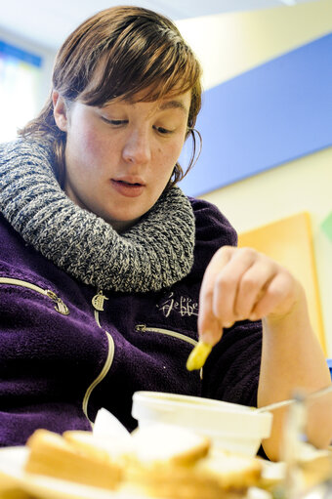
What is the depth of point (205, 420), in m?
0.448
